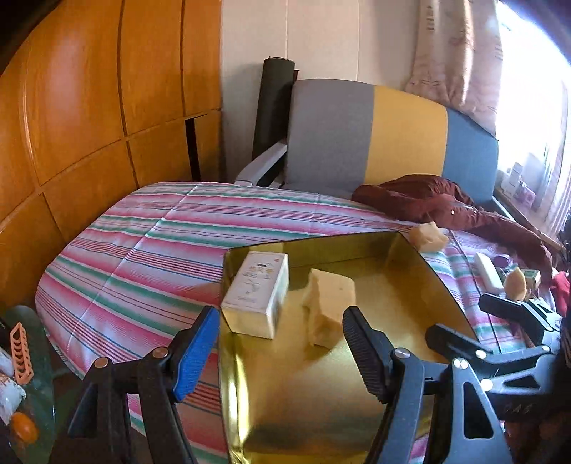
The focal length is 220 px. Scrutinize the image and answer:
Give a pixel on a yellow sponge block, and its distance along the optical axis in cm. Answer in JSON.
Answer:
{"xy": [330, 309], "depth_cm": 20.8}

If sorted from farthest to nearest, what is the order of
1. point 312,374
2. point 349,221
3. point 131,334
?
point 349,221 > point 131,334 > point 312,374

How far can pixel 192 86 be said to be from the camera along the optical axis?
813 millimetres

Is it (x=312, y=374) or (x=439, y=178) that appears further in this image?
(x=439, y=178)

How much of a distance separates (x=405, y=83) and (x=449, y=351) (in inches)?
51.39

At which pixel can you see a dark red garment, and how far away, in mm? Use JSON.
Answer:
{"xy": [446, 200], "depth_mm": 378}

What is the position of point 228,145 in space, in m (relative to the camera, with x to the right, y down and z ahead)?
(-0.339, -0.675, 1.288)

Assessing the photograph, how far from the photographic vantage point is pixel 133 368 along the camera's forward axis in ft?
0.22

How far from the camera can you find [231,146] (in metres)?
1.29

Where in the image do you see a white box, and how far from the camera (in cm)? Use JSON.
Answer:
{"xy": [255, 294], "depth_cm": 22.5}

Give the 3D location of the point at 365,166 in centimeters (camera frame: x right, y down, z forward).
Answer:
(37.6, -37.0, 87.6)

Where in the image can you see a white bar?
(487, 270)

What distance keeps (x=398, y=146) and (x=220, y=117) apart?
1.02m

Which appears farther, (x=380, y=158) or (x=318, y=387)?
(x=380, y=158)

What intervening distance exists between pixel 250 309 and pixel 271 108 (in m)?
1.03

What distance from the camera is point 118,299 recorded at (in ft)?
0.88

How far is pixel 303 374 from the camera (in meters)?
0.21

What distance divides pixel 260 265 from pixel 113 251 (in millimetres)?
324

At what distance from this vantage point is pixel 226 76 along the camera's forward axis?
99.7 centimetres

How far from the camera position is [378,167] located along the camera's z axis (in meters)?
0.86

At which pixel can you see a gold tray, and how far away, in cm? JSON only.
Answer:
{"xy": [421, 286], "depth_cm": 26.8}

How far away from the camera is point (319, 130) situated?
866 mm
